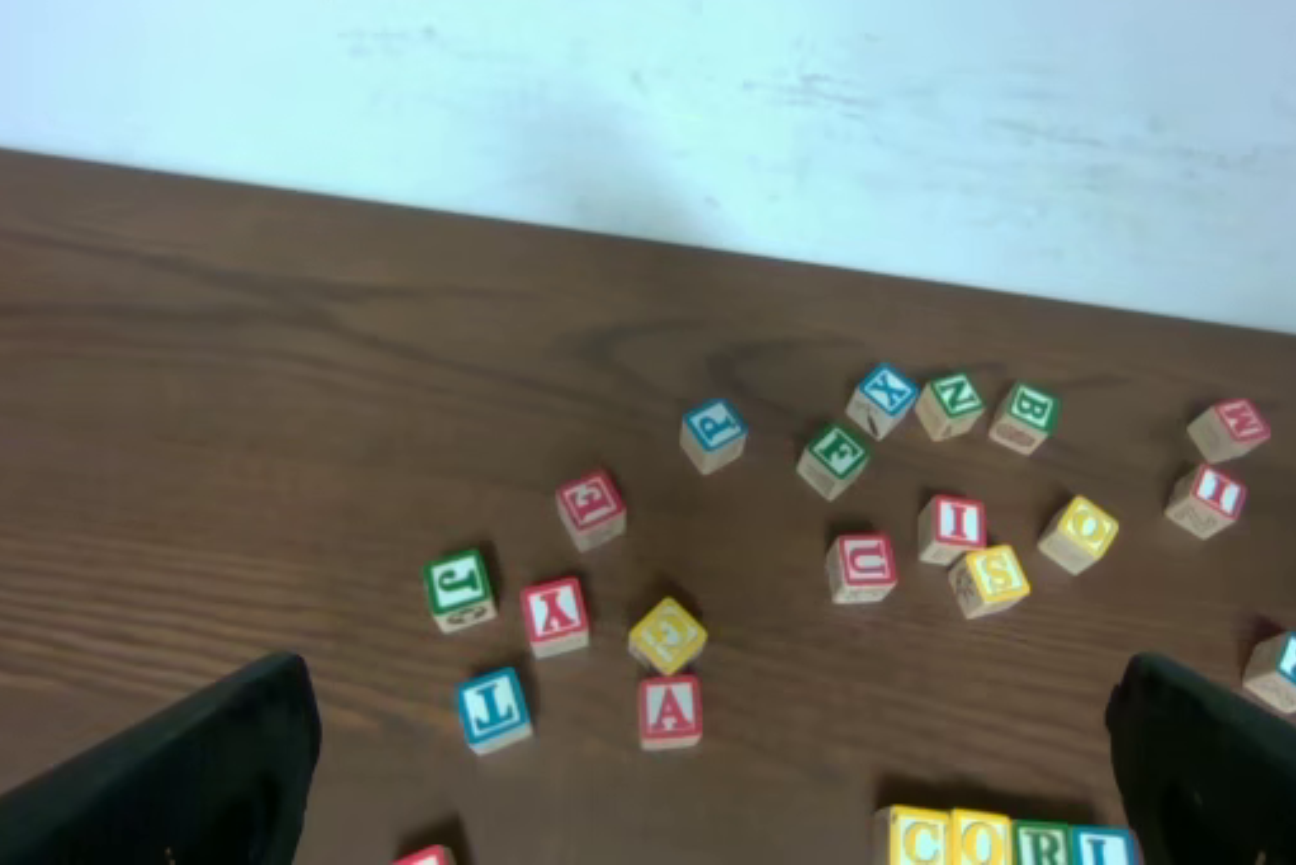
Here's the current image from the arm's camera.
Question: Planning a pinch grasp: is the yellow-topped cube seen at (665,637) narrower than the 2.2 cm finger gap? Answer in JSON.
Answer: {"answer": false}

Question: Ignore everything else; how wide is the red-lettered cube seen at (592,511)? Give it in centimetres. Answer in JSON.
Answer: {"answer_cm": 3.3}

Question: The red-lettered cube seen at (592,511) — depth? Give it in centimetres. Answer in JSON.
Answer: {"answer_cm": 45.9}

